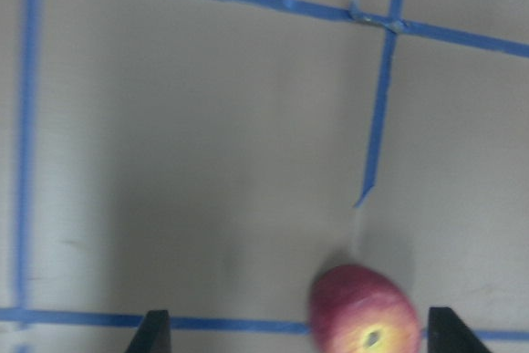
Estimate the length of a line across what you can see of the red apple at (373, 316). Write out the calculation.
True size ≈ 6.8 cm
Edge pixels: (321, 352), (405, 295)
Apparent size = √((405 − 321)² + (352 − 295)²) = 102 px
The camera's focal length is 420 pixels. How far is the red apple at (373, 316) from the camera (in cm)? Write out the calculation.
Depth = focal length × true size / apparent size = 420 × 6.8 / 102 = 28.0 cm
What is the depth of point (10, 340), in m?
0.298
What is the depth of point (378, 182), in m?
0.325
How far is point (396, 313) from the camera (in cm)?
27.3
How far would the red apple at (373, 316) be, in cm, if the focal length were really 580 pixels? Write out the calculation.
Depth = focal length × true size / apparent size = 580 × 6.8 / 102 = 38.7 cm
